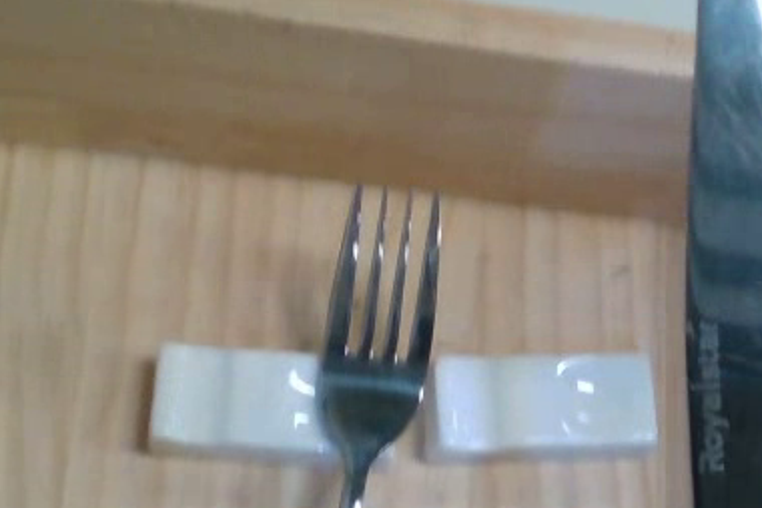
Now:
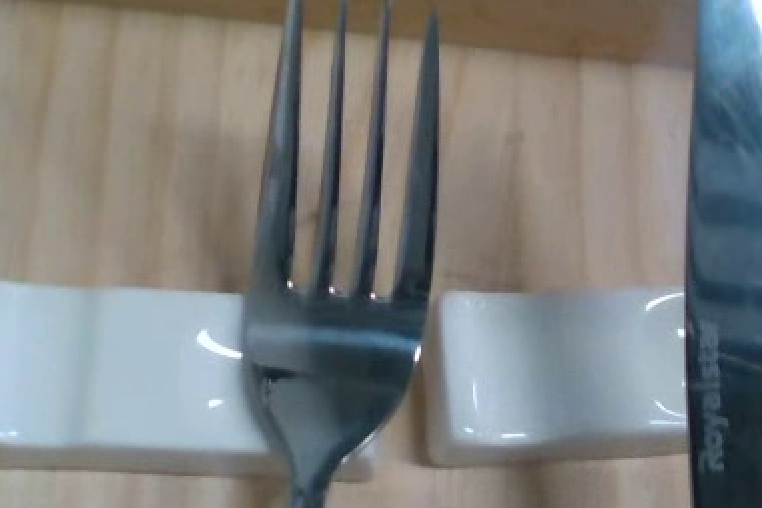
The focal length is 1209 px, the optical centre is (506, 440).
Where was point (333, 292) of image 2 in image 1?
[372, 354]
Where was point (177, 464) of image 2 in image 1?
[275, 457]
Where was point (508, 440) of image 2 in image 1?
[473, 449]
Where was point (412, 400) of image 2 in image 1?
[416, 423]
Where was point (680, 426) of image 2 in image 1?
[582, 443]
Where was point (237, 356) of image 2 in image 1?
[313, 393]
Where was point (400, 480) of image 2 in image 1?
[407, 473]
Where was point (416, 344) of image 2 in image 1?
[420, 387]
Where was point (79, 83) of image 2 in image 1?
[211, 218]
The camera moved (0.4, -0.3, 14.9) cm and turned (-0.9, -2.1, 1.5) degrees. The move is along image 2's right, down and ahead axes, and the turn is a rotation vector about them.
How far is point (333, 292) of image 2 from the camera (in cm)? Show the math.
Match in image 1: (372, 354)
Lens distortion: small
Without the rotation = (372, 354) rotated by (0.9, 2.1, -1.5) degrees = (414, 338)
Parallax in x = 414 - 333 = 81 px
Pixels from centre = 414 - 506 = -92 px
Depth = (focal length * move right - pixels from centre * move ahead) / parallax = (1209 * 0.4 - (-92) * 14.9) / 81 = (483.6 - (-1370.8)) / 81 = 1854.4 / 81 = 22.9 cm
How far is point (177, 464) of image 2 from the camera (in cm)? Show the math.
Match in image 1: (275, 457)
Lens distortion: small
Without the rotation = (275, 457) rotated by (0.9, 2.1, -1.5) degrees = (321, 443)
Parallax in x = 321 - 177 = 144 px
Pixels from centre = 321 - 506 = -185 px
Depth = (focal length * move right - pixels from centre * move ahead) / parallax = (1209 * 0.4 - (-185) * 14.9) / 144 = (483.6 - (-2756.5)) / 144 = 3240.1 / 144 = 22.5 cm
